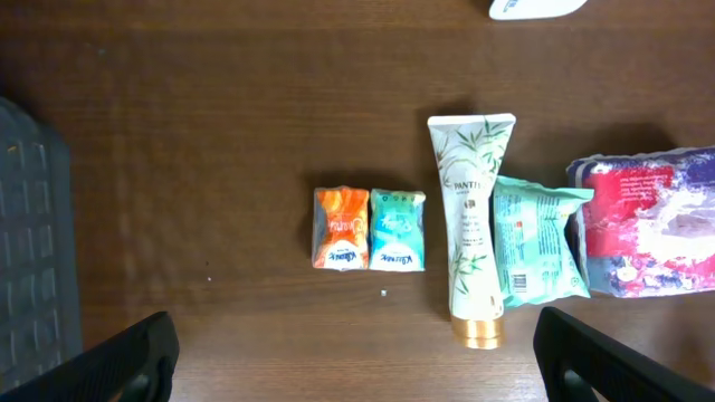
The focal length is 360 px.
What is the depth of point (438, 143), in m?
0.331
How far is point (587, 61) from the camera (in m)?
0.360
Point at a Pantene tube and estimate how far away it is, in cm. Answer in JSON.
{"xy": [473, 212], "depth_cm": 31.2}
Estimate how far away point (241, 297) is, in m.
0.358
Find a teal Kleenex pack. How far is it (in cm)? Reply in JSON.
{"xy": [398, 228], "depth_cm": 32.6}
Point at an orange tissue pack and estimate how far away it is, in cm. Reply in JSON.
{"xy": [340, 228], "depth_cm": 32.9}
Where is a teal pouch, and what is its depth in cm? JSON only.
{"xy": [536, 246], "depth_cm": 33.2}
